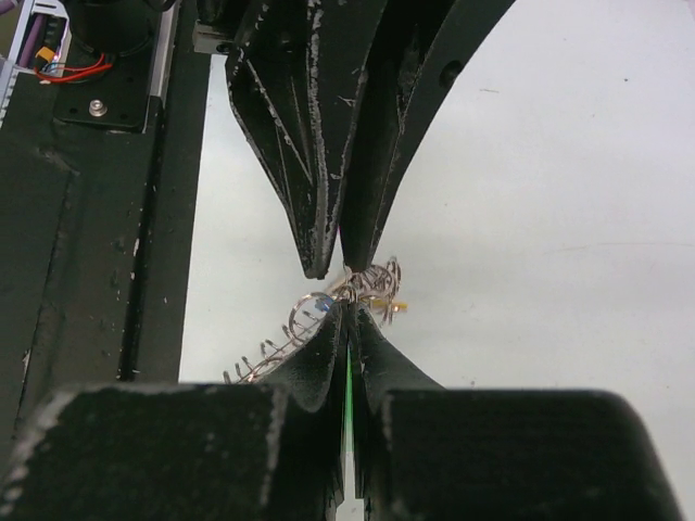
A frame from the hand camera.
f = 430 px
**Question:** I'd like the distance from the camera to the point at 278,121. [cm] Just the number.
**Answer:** 13.3

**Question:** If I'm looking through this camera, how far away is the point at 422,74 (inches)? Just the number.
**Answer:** 5.2

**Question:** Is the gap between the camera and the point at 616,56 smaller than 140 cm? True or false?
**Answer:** true

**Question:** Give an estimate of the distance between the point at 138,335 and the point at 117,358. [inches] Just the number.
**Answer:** 0.9

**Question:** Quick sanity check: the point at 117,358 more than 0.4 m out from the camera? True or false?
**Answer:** false

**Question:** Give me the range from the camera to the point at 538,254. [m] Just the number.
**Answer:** 0.441

